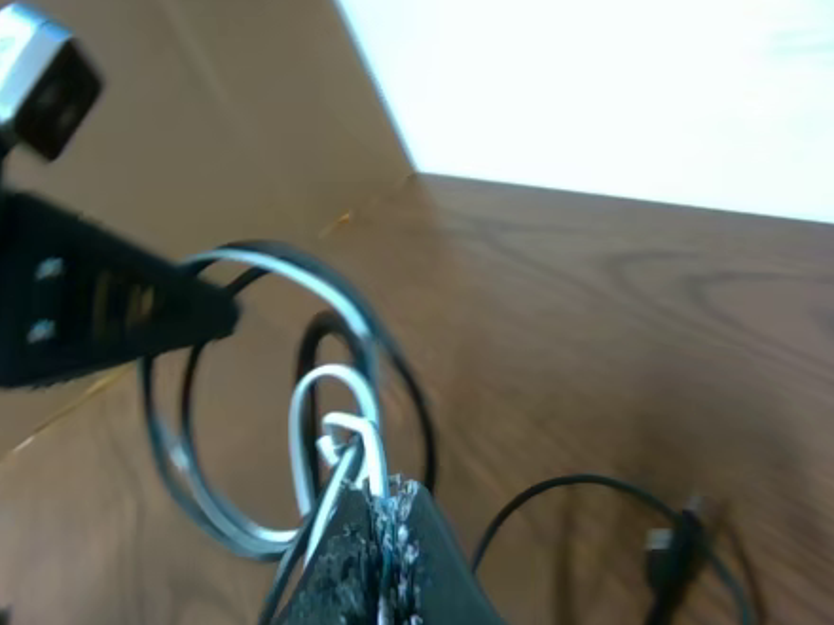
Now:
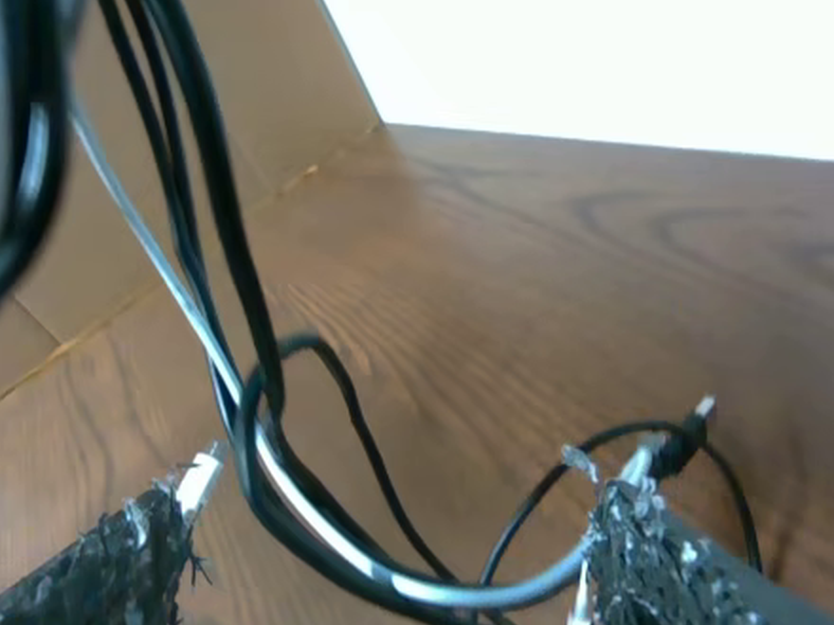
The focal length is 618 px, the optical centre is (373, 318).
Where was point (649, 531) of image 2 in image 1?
on the gripper
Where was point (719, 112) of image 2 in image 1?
[751, 176]
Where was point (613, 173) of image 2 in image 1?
[645, 232]
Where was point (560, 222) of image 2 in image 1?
[592, 279]
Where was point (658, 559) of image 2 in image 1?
on the gripper
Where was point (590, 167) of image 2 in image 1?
[622, 225]
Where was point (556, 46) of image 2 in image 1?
[589, 108]
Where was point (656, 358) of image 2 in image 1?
[690, 423]
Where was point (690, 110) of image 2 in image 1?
[723, 174]
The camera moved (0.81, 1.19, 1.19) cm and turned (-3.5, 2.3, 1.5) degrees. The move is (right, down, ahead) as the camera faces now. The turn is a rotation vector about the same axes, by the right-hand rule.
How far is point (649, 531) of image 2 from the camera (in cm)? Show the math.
Same point in image 1: it moves with the camera, so can't triangulate
Depth ≈ 7.6 cm
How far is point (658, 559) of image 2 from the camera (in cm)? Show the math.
Same point in image 1: it moves with the camera, so can't triangulate
Depth ≈ 7.1 cm
